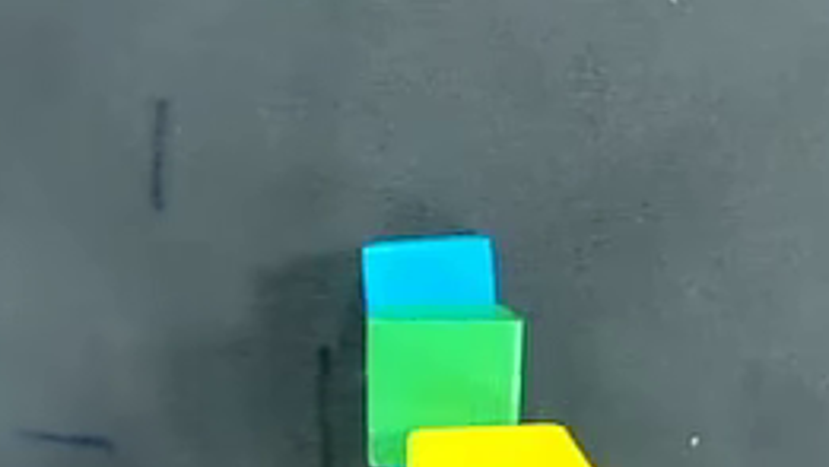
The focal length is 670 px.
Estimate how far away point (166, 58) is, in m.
0.174
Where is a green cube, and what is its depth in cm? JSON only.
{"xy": [439, 373], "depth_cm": 12.6}
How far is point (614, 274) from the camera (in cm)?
19.1
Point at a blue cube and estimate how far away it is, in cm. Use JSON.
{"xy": [411, 271], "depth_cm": 15.4}
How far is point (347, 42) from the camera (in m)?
0.181
